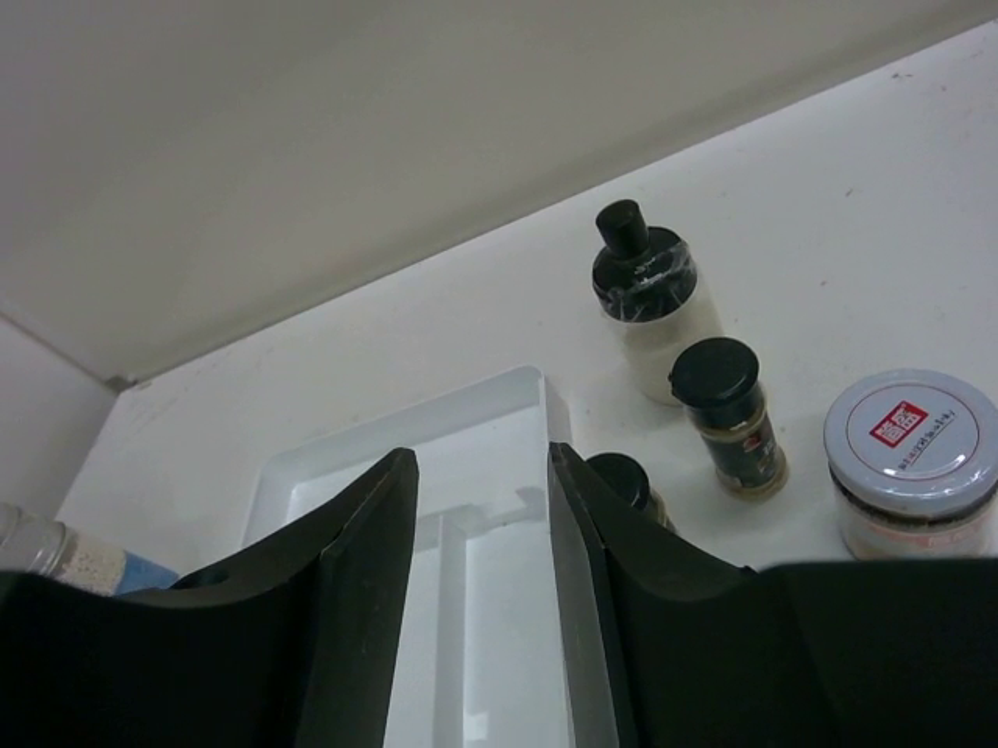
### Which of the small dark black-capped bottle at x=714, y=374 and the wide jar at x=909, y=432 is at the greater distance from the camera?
the small dark black-capped bottle

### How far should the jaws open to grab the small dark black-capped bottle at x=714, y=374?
0.034 metres

